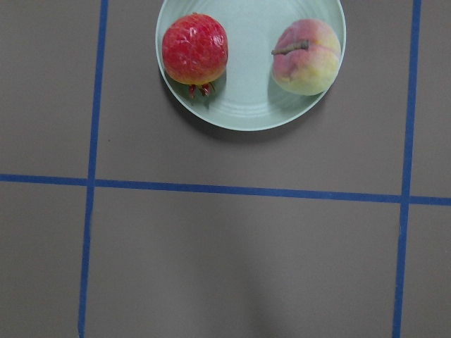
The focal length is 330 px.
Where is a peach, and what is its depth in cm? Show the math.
Location: (307, 51)
Endpoints: (306, 19), (306, 94)
Apparent size = 94 − 19 = 75 px
Physical size ≈ 8.1 cm
Depth = focal length × physical size / apparent size = 330 × 8.1 / 75 = 35.6 cm
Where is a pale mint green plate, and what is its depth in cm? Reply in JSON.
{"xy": [248, 101], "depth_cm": 41.7}
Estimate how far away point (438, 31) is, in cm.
40.9
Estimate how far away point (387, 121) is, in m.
0.414
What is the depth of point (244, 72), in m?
0.419
